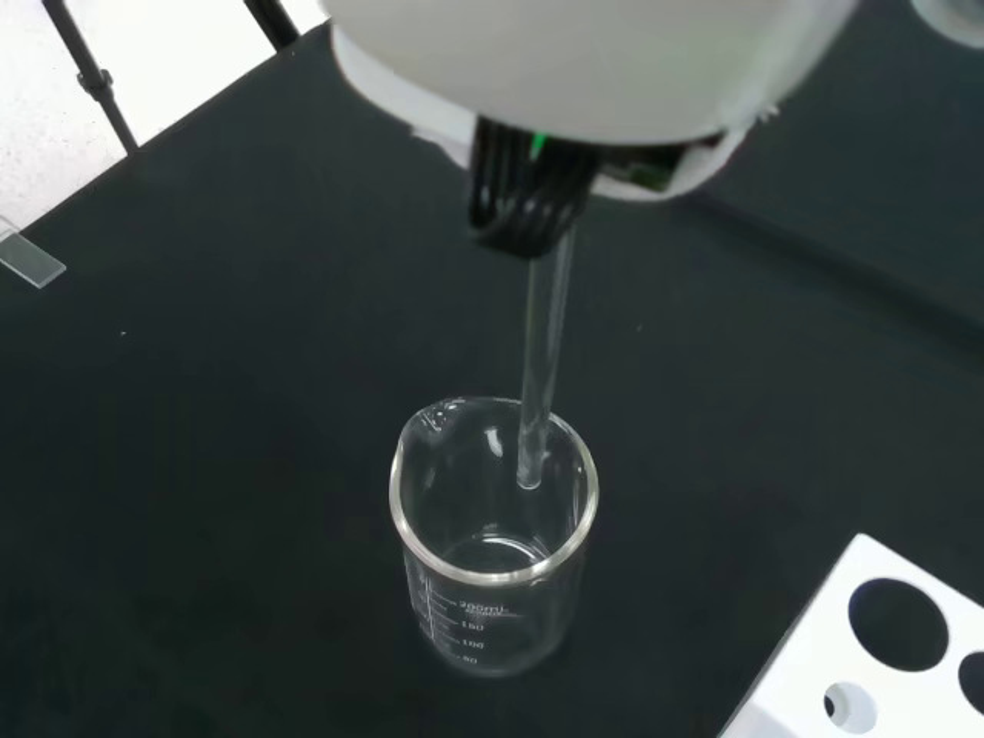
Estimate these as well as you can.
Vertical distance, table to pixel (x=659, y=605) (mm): 0
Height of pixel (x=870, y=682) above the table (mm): 86
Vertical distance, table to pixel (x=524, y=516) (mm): 34
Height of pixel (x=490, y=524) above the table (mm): 24
